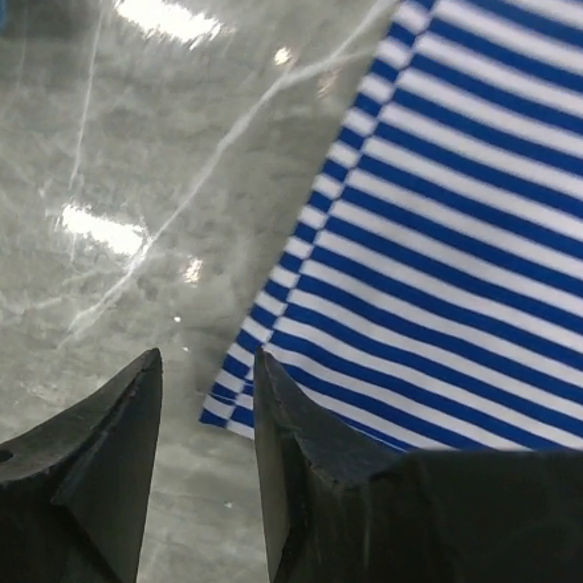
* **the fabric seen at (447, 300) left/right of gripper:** right
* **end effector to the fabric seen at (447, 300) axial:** 1.9 cm
